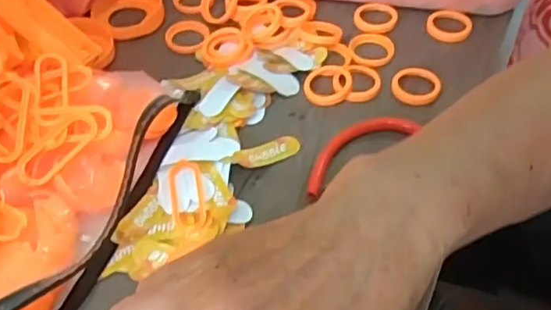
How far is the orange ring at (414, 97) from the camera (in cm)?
42.9
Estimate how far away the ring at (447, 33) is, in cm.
47.0
